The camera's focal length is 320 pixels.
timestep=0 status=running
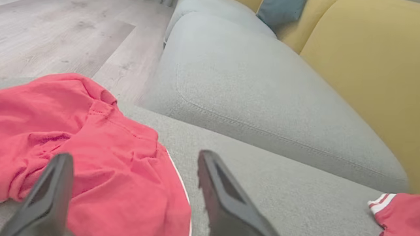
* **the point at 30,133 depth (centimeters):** 24.5
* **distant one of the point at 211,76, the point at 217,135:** point at 211,76
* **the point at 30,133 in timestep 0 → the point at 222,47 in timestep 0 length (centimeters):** 81.0
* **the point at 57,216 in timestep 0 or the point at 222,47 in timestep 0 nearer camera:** point at 57,216 in timestep 0
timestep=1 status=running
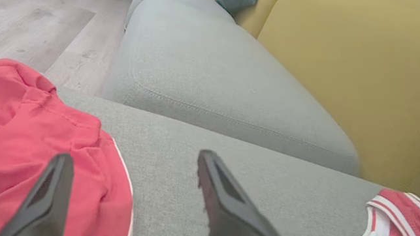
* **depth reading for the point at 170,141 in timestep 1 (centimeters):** 38.6
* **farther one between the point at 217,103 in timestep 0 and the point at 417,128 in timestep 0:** point at 417,128 in timestep 0
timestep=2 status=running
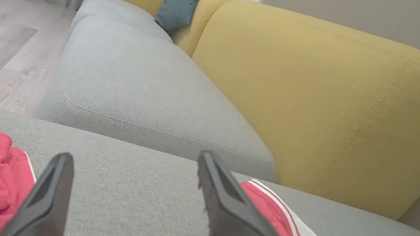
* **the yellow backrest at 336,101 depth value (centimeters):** 79.4
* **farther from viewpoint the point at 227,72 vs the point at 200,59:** point at 200,59
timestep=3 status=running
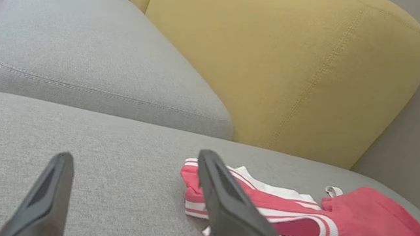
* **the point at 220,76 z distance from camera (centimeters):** 92.2
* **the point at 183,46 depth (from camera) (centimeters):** 114.4
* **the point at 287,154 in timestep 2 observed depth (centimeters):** 86.1
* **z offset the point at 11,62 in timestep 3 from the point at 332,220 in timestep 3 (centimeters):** 24.3
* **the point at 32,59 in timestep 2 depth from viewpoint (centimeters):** 156.4
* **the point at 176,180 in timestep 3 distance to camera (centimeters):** 33.7
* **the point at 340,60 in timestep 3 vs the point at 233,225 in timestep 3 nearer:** point at 233,225 in timestep 3
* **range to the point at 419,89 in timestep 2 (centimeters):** 73.3
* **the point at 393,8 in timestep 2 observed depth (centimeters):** 116.9
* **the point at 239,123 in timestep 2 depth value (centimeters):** 90.2
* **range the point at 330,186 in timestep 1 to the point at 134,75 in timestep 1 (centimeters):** 39.7
